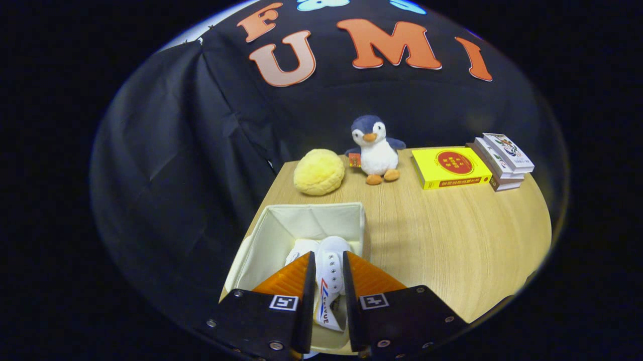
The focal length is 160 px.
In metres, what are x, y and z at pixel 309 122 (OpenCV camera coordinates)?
(-0.080, -0.345, 0.708)

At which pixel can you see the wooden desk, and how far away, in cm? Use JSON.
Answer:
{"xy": [452, 240], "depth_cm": 27.9}

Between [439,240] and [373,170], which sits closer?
[439,240]

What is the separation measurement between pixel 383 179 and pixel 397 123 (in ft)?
0.98

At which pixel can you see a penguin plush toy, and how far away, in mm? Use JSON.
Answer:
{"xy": [376, 149], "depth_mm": 441}

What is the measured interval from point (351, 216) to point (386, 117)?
52.0cm

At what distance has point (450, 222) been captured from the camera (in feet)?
1.03

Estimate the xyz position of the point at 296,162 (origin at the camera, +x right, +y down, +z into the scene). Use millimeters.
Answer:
(-140, -131, 744)

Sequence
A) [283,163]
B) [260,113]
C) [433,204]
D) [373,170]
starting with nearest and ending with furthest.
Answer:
[433,204] < [373,170] < [260,113] < [283,163]

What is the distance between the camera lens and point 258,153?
0.87 m

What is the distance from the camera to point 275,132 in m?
0.82

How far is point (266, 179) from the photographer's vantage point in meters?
0.94

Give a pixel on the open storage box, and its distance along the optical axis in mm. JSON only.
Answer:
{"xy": [281, 228], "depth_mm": 320}

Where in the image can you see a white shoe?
[331,260]

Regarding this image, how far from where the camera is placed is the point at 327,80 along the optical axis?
512mm

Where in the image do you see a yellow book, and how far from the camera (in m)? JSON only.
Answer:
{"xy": [450, 167], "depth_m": 0.401}

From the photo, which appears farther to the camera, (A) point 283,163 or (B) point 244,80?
(A) point 283,163

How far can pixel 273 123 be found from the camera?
773 mm

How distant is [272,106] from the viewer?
679 millimetres

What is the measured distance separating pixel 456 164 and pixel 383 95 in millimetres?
386

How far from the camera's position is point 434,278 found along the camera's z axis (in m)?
0.23

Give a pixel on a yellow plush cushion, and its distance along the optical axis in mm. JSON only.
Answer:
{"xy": [319, 171], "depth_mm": 451}

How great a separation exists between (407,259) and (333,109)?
0.66m
